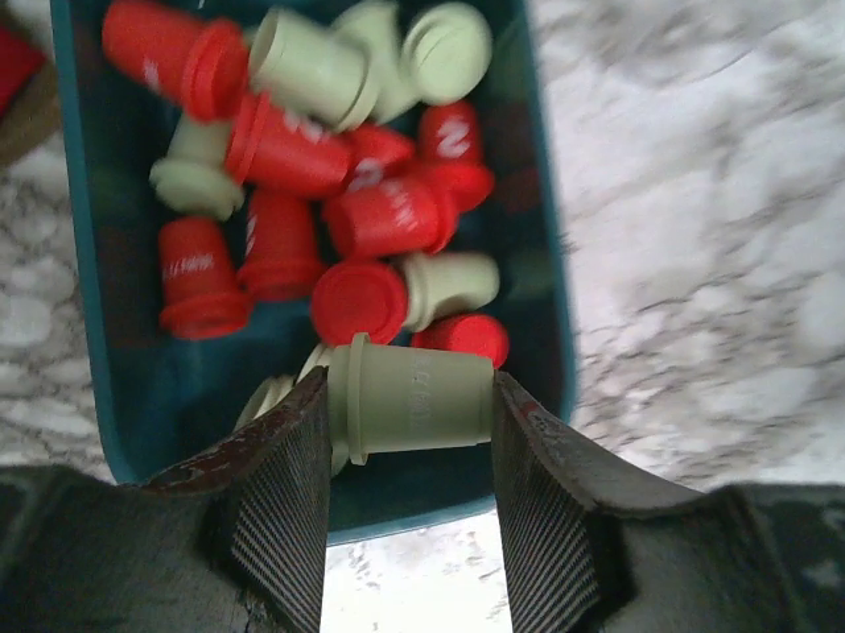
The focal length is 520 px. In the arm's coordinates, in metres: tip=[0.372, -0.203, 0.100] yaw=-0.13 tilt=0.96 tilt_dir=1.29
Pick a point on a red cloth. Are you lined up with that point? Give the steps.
Red cloth: pixel (21, 62)
Where the gripper would land if lowered vertically: (400, 380)
Gap right in the picture ≈ -0.140 m
Gap up in the picture ≈ 0.123 m
Picture right, in the arm's axes = (cos(yaw), sin(yaw)) = (cos(-0.13), sin(-0.13)) = (0.992, -0.130)
Picture up, in the arm's axes = (-sin(yaw), cos(yaw)) = (0.130, 0.992)
Move = gap right × picture right + gap up × picture up = -0.140 × (0.992, -0.130) + 0.123 × (0.130, 0.992) = (-0.123, 0.140) m
Target = tip + move = (0.372, -0.203) + (-0.123, 0.140) = (0.249, -0.063) m
Distance to move = √((-0.123)² + 0.140²) = 0.186 m
Lined up (within 0.02 m)? 0.186 ≥ 0.02, so no
